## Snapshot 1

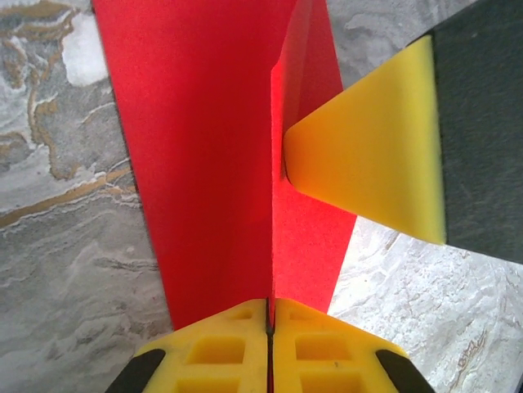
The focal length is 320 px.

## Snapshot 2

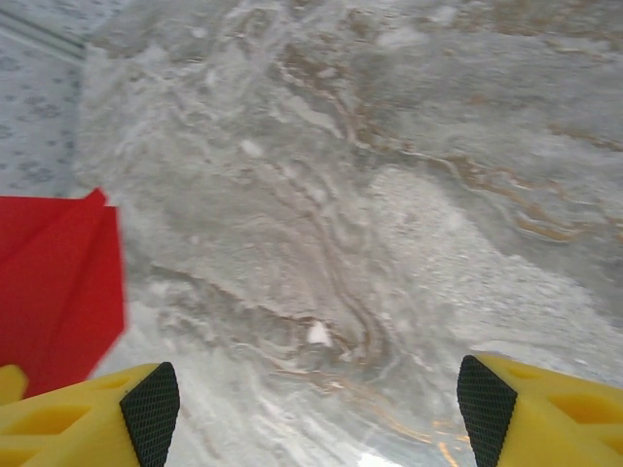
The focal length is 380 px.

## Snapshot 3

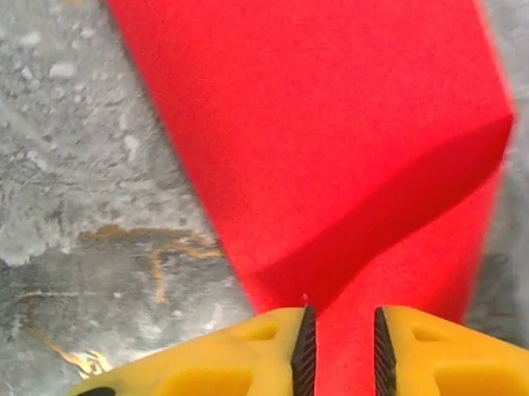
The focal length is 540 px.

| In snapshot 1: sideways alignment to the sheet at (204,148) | Left by 2 cm |
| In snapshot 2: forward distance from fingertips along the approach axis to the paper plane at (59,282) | 15 cm |
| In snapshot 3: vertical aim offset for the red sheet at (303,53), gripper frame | Up by 3 cm |
